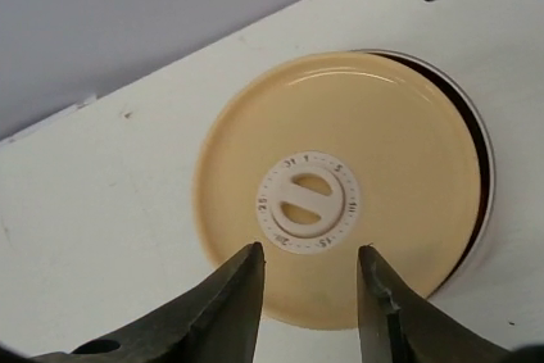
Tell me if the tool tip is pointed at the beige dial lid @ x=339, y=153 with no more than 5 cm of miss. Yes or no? yes
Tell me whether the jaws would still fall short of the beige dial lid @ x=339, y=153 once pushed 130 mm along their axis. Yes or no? no
